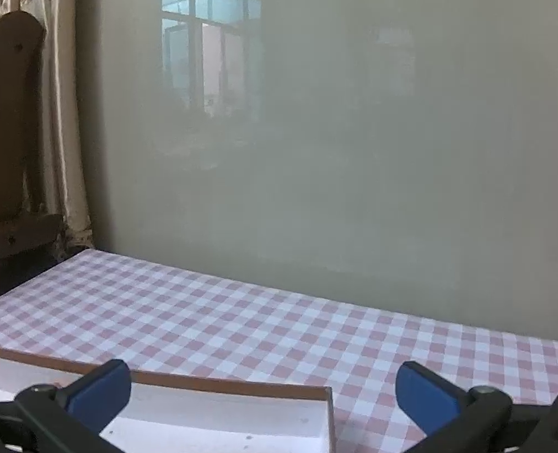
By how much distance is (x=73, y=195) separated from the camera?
0.59 meters

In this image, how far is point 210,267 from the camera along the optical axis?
56.5 cm

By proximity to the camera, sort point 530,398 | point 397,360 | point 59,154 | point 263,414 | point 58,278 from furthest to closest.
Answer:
point 59,154 → point 58,278 → point 397,360 → point 530,398 → point 263,414

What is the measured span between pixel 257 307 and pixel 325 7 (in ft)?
1.11

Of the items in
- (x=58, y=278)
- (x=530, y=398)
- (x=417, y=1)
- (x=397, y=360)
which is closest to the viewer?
(x=530, y=398)

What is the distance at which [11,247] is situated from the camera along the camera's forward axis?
0.49 m

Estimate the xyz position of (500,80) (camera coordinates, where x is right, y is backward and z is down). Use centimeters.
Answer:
(21.8, -34.8, -15.0)

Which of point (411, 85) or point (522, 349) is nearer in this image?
point (522, 349)

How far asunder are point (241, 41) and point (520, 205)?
36.0 centimetres

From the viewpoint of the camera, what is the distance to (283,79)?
450mm

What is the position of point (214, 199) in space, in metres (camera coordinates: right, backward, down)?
(-0.083, -0.534, -0.036)

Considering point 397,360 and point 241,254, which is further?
point 241,254

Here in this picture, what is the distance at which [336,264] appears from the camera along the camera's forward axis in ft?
1.57

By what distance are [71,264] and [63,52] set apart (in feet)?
1.07

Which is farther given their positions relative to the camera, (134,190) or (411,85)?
(134,190)

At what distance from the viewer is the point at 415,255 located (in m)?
0.43

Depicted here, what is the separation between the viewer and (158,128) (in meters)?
0.55

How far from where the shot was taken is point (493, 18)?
0.33 metres

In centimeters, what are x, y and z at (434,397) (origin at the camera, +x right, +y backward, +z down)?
(4.4, -10.1, 4.6)

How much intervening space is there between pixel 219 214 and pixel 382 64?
0.28 metres

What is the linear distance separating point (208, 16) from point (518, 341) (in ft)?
1.69

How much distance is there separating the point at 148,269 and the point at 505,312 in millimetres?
444

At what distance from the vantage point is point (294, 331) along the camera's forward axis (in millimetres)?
386
